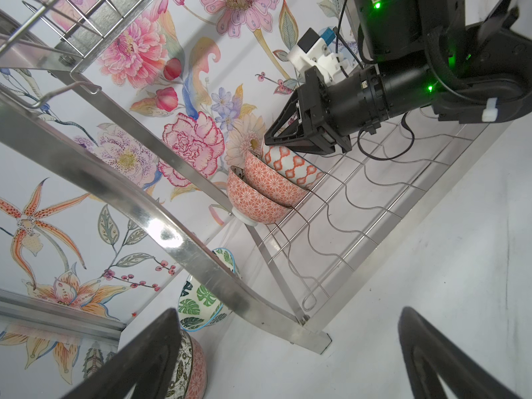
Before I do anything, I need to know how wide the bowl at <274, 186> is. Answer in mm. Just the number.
38

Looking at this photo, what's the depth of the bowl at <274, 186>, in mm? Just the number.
314

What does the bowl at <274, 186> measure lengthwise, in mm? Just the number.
95

